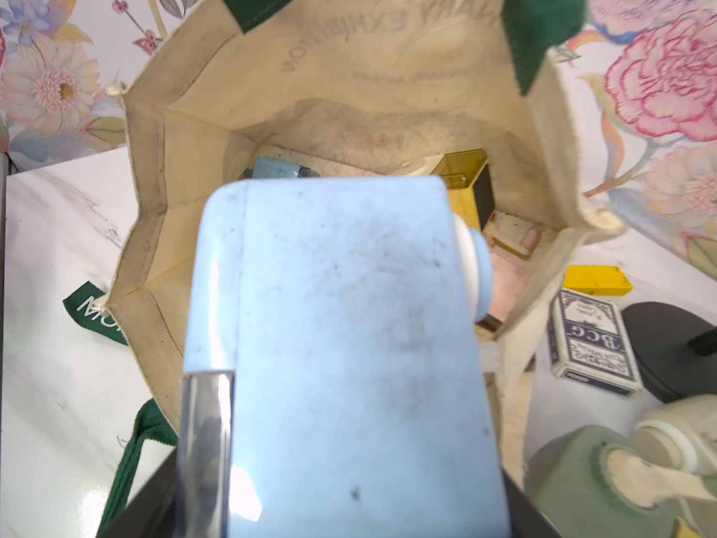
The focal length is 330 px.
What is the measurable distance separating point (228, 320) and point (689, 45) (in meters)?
0.574

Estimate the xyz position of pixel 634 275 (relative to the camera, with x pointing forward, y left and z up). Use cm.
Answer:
(42.7, -31.9, -0.5)

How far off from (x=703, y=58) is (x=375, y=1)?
0.439m

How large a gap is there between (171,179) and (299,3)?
132 mm

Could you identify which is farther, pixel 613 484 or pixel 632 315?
pixel 632 315

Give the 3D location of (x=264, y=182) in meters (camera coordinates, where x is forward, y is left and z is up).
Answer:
(0.080, 0.024, 0.021)

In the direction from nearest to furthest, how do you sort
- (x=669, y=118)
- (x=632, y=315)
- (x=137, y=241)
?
1. (x=137, y=241)
2. (x=632, y=315)
3. (x=669, y=118)

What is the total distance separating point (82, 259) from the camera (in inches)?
13.15

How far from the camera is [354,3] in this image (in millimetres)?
175

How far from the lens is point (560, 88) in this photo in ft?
0.445

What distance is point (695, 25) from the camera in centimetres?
39.5

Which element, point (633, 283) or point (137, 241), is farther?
point (633, 283)

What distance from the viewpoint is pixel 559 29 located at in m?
0.130

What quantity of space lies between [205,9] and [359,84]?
0.396ft

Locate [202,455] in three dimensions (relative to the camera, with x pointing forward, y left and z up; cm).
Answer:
(5.9, 2.9, -3.2)

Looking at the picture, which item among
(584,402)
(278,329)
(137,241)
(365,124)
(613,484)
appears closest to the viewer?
(278,329)

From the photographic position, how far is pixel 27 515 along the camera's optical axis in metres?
0.206

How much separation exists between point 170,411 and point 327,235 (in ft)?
0.607

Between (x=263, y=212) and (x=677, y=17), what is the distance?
55.8 centimetres

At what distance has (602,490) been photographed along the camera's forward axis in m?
0.221

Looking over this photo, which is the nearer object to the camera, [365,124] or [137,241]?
[137,241]

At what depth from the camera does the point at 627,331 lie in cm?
36.1

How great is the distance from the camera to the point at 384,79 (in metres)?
0.232
